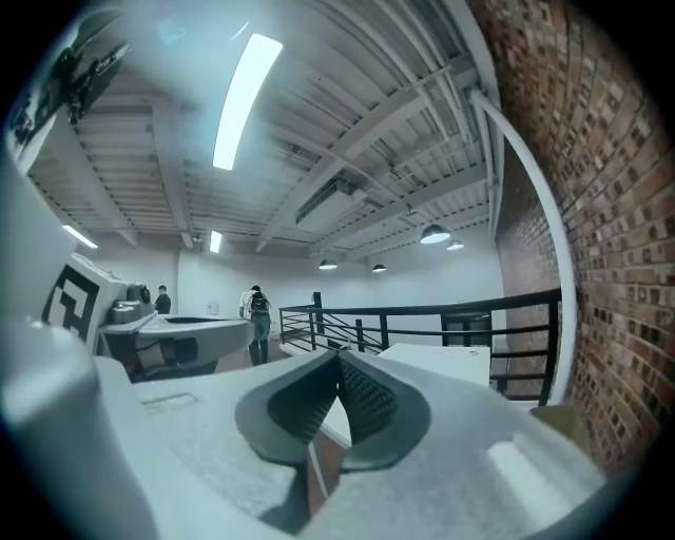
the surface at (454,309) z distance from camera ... 3.4 feet
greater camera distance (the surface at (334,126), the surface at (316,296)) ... The surface at (316,296)
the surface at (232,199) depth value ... 8.0 feet
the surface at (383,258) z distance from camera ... 23.0 feet
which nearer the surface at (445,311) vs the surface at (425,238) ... The surface at (445,311)
